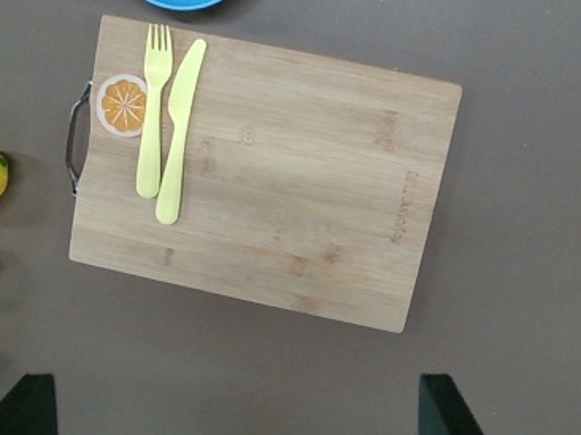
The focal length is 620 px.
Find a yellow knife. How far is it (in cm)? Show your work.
Location: (183, 91)
Edges: (163, 223), (192, 42)
Size in pixels = sqrt((192 - 163)**2 + (223 - 42)**2) = 183 px
Physical size ~ 16.8 cm
Distance from the camera = focal length * physical size / size in pixels = 620 * 16.8 / 183 = 56.9 cm
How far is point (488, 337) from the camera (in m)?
0.58
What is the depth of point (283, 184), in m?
0.56
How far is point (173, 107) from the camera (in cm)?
55.5
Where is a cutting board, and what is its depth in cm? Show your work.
Location: (316, 154)
Edges: (90, 135), (433, 210)
Size in pixels = sqrt((433 - 90)**2 + (210 - 135)**2) = 351 px
Physical size ~ 32.2 cm
Distance from the camera = focal length * physical size / size in pixels = 620 * 32.2 / 351 = 56.9 cm
